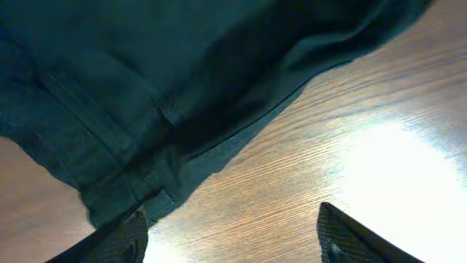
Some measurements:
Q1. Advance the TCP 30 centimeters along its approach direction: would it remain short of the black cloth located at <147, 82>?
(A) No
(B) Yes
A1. A

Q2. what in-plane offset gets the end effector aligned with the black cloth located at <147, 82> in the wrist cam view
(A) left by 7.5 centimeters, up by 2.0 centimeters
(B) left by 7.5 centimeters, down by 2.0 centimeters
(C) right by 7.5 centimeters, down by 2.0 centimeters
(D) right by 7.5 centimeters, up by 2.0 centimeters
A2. A

